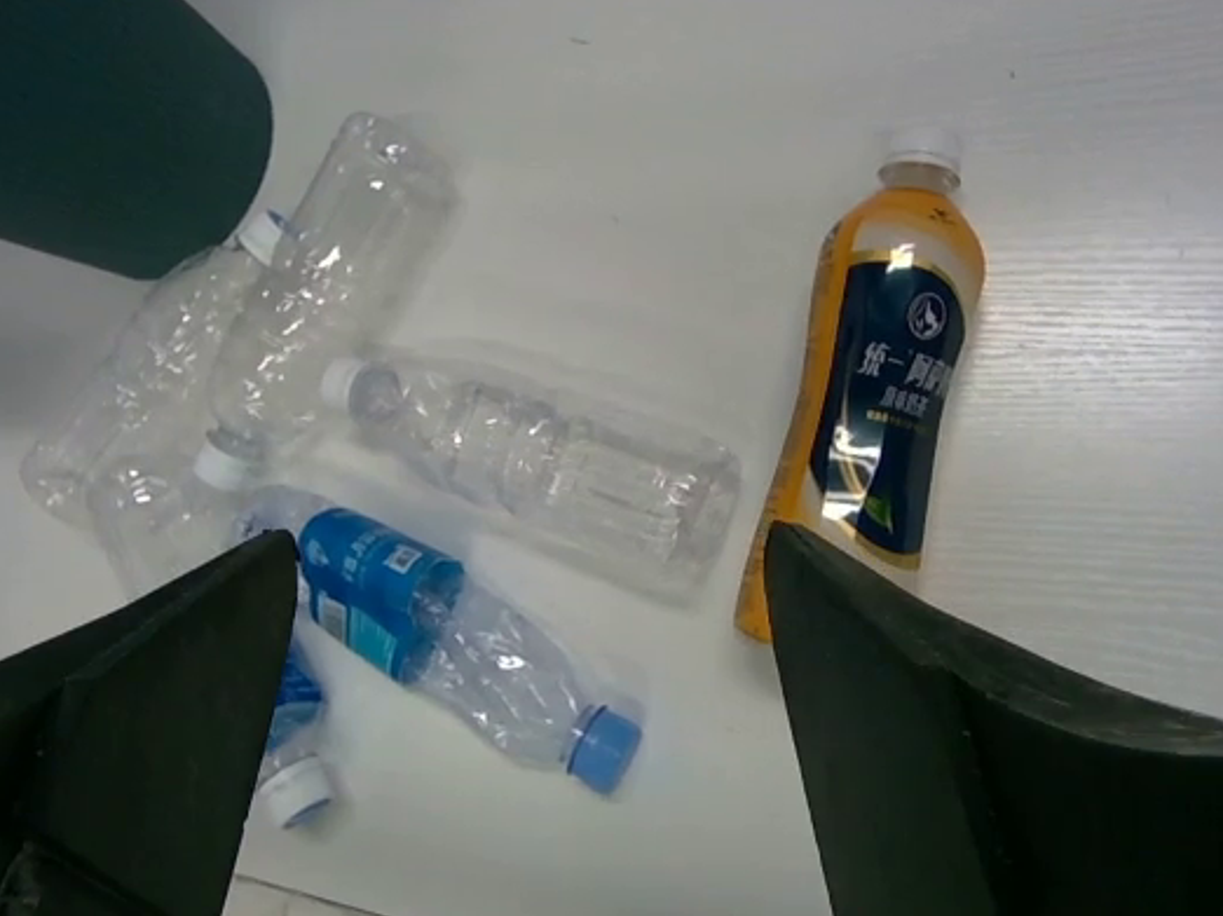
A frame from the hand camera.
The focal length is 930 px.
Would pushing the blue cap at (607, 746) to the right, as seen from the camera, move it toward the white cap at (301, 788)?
No

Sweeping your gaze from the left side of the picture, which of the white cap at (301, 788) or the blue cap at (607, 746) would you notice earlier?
The white cap

